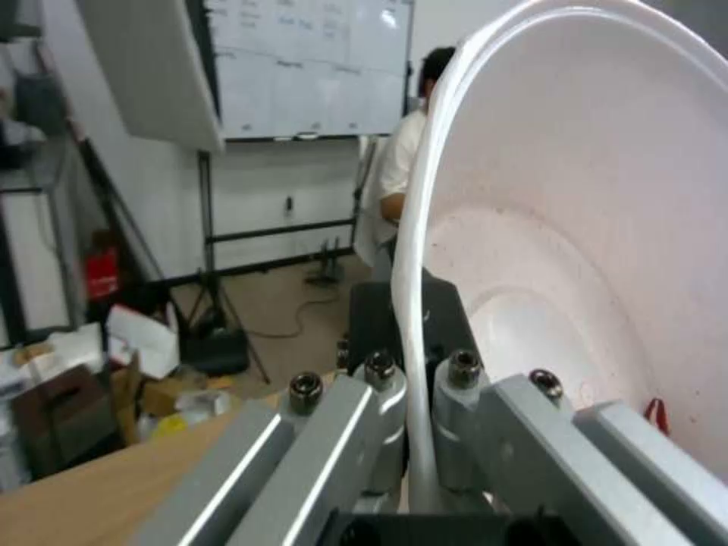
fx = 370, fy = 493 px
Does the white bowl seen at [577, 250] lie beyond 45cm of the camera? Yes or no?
no
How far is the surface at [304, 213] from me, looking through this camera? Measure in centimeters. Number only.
324
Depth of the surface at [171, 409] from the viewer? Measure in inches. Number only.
63
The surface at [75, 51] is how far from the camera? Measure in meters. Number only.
2.14
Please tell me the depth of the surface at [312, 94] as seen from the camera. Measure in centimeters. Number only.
286
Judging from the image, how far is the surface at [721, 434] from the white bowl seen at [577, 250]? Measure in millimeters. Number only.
97
